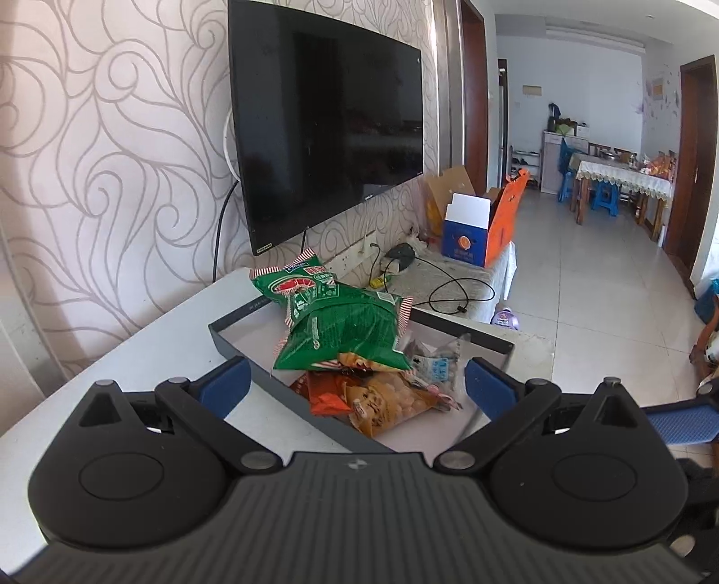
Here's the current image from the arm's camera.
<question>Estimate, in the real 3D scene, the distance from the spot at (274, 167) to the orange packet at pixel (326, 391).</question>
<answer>about 525 mm</answer>
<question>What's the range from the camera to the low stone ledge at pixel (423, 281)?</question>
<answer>about 1264 mm</answer>
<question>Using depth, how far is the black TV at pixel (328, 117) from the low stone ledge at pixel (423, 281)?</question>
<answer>about 723 mm</answer>
